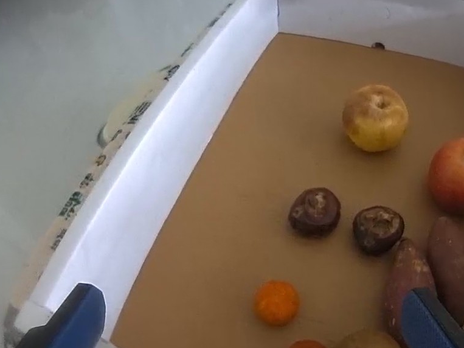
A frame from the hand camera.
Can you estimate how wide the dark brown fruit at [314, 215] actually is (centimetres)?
4.1

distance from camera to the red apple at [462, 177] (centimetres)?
27.4

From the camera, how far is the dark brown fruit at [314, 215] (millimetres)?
294

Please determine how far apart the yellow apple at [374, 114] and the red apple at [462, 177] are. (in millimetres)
96

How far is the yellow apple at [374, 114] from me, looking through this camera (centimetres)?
31.9

